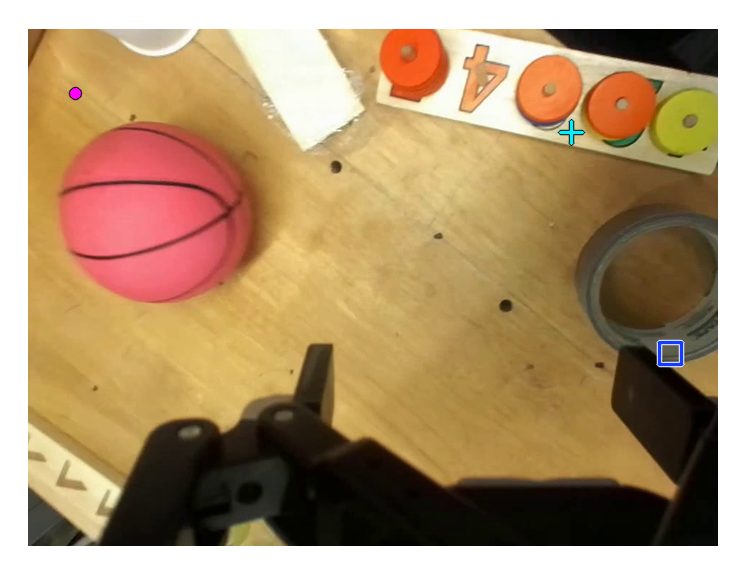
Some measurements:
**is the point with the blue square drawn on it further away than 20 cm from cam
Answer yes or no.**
Yes

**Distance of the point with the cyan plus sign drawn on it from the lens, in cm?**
Estimated at 32.9 cm.

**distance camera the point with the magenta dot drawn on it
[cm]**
I'd estimate 42.2 cm.

